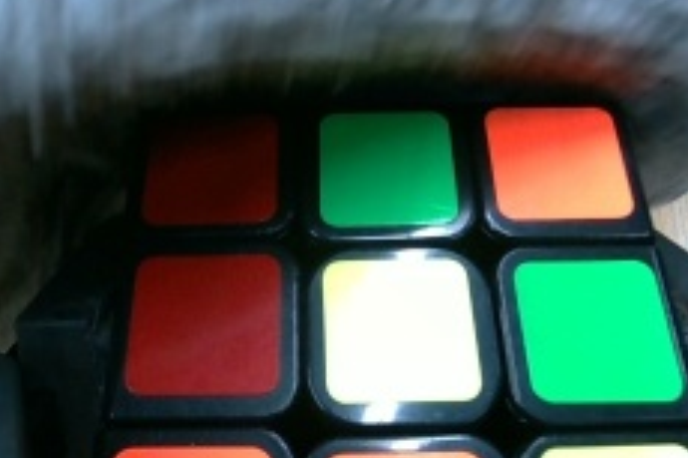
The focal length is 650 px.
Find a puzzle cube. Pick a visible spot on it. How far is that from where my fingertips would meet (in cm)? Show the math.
Where the fingertips would meet: at (378, 278), depth: about 11.2 cm
Puzzle cube: at (390, 357), depth: about 7.1 cm
Forward = object depth - fingertip depth = 7.1 - 11.2 = -4.1 cm
Right of the fingertips: about -0.2 cm
Down from the fingertips: about 0.8 cm
Straight-line distance = sqrt(forward^2 + right^2 + down^2) = sqrt((-4.1)^2 + (-0.2)^2 + 0.8^2) = 4.2 cm
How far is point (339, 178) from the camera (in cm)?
8.0
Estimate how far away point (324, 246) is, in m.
0.077
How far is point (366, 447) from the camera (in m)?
0.067
